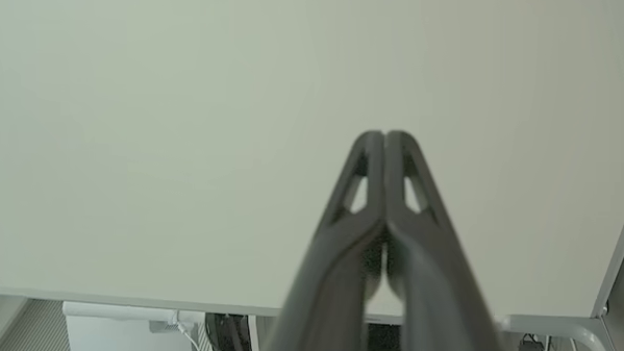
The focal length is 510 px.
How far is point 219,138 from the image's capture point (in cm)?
83.9

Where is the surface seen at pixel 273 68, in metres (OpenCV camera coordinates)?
(-0.057, -0.158, 0.757)

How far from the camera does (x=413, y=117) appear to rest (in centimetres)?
76.7

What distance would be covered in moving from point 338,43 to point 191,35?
0.209 m

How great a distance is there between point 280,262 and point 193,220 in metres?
0.173

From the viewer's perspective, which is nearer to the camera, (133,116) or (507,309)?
(133,116)

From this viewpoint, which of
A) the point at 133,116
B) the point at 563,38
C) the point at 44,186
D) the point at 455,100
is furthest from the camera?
the point at 44,186

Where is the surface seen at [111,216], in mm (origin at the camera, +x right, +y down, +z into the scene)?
(-345, 67, 960)

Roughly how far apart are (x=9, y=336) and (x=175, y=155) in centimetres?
223.3

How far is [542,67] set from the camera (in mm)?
694

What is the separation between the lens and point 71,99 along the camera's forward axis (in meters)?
0.831

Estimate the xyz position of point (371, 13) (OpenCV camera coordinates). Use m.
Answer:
(0.080, -0.225, 0.687)

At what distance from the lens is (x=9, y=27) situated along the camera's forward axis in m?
0.772

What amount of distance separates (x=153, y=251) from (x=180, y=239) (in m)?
0.064

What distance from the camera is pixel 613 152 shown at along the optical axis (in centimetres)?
75.6

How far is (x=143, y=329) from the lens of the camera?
4.139 ft

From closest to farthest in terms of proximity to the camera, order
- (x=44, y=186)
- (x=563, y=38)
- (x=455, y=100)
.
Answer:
(x=563, y=38)
(x=455, y=100)
(x=44, y=186)

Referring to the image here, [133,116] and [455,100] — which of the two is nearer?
[455,100]

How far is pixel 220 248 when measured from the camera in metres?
0.973

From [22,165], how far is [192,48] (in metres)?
0.381

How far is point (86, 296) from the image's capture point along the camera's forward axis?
1.087 m

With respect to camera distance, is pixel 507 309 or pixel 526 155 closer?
pixel 526 155

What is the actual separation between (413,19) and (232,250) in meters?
0.532
